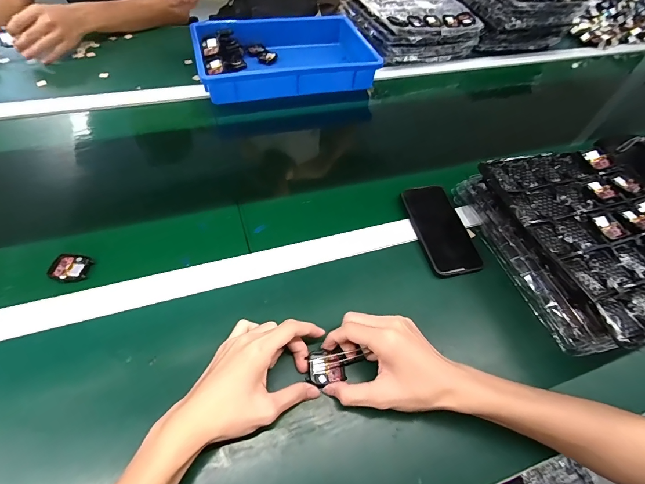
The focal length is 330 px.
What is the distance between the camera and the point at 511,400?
0.33 meters

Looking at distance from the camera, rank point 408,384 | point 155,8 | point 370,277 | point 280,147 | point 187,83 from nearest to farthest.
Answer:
point 408,384 < point 370,277 < point 187,83 < point 155,8 < point 280,147

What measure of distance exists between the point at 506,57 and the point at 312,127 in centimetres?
64.7

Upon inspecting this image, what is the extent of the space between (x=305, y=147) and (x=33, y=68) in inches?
32.23

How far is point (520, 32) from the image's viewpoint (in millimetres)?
882

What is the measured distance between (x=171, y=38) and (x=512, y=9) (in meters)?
0.83

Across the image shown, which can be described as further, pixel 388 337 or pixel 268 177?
pixel 268 177

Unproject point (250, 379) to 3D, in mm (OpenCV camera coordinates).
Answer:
(-69, 131, 317)

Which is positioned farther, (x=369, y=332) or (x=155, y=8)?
(x=155, y=8)

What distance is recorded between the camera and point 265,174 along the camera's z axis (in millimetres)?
1423

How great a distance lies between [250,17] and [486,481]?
0.95 m

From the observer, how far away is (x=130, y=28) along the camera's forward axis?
79.0 cm

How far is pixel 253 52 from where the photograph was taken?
2.567 feet

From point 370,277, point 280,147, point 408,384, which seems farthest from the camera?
point 280,147

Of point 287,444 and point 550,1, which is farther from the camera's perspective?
point 550,1

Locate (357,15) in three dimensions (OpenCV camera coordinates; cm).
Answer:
(8.9, -57.3, 83.7)

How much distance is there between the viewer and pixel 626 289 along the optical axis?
392 millimetres

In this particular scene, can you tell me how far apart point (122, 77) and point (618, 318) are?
0.94 m

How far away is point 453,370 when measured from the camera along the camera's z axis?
1.151 ft

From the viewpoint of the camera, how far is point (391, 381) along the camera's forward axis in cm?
34.1

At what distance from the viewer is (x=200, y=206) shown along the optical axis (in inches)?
59.20

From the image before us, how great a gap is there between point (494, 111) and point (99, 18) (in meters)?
1.09

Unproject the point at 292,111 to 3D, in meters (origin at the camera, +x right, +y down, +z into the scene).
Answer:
(-0.070, -0.304, 0.773)
